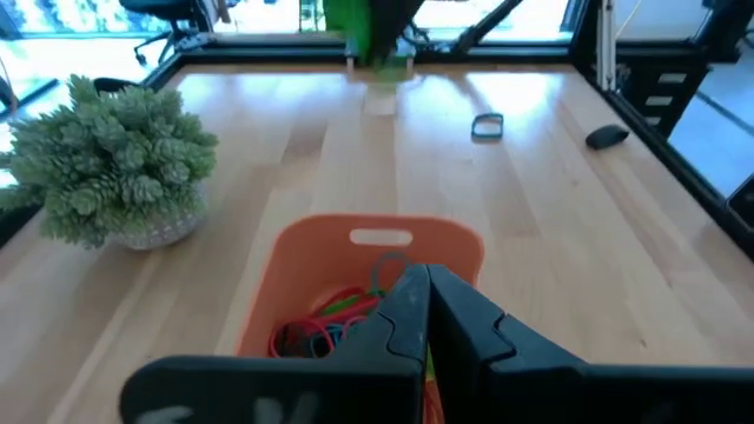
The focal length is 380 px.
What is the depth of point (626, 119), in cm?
54.4
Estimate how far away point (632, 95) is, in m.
0.713
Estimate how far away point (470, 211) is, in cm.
39.9
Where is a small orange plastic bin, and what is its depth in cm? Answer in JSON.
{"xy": [321, 264], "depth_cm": 29.5}
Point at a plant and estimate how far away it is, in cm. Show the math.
Pixel: (108, 160)
Edge pixels: (95, 246), (117, 94)
Span in the image = sqrt((117 - 95)^2 + (246 - 94)^2) = 154 px
Actual span ≈ 12.3 cm
Depth = focal length * actual span / span in the image = 380 * 12.3 / 154 = 30.4 cm
